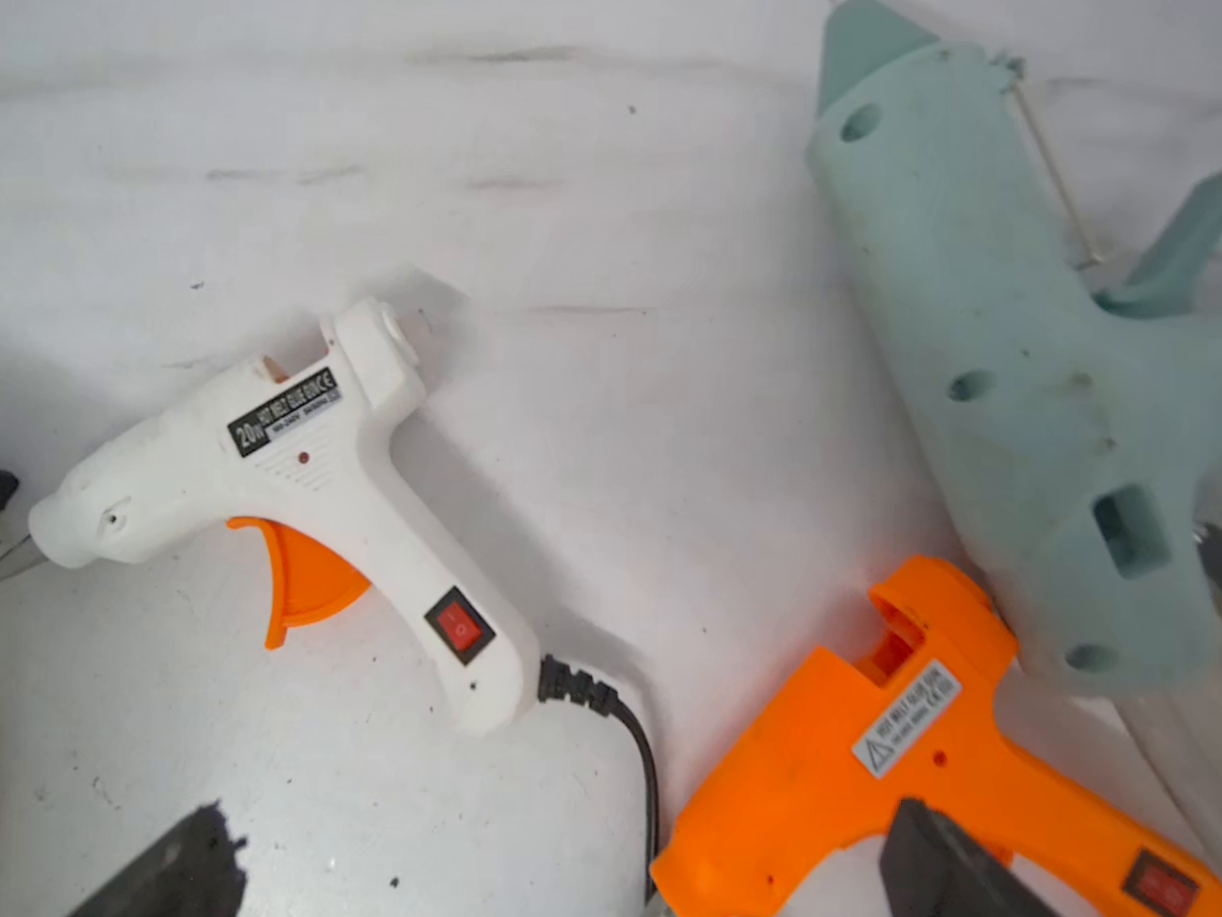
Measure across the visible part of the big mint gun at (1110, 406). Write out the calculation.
Actual span ≈ 10.8 cm
Edges: (1014, 622), (1215, 175)
Apparent span = √((1215 - 1014)² + (622 - 175)²) = 490 px
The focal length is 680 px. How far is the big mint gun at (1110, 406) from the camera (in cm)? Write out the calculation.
Distance = focal length · actual span / apparent span = 680 · 10.8 / 490 = 15.0 cm
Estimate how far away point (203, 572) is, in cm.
18.8
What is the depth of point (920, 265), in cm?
15.1
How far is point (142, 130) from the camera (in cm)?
19.9
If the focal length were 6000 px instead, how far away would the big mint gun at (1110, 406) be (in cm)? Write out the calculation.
Distance = focal length · actual span / apparent span = 6000 · 10.8 / 490 = 132.2 cm
